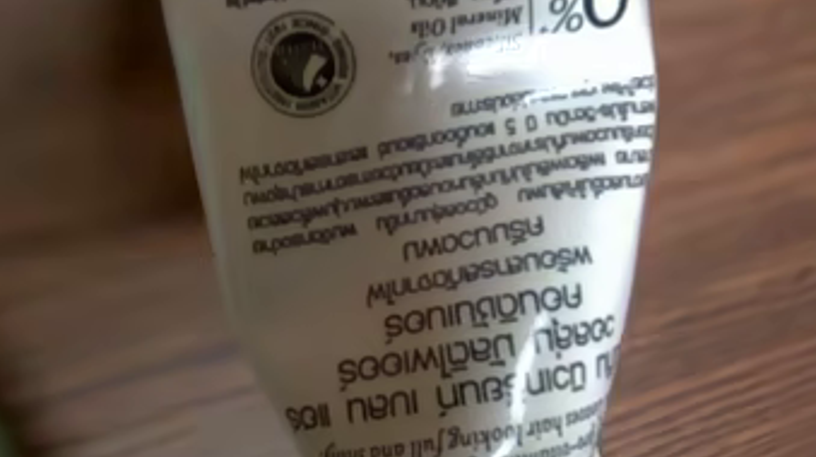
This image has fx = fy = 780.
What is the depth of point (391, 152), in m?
0.07
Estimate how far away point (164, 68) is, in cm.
14.8
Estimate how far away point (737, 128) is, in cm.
18.8
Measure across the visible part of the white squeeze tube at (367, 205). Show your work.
Actual span ≈ 4.1 cm
Edges: (212, 237), (651, 149)
Span in pixels = sqrt((651 - 212)^2 + (237 - 149)^2) = 448 px
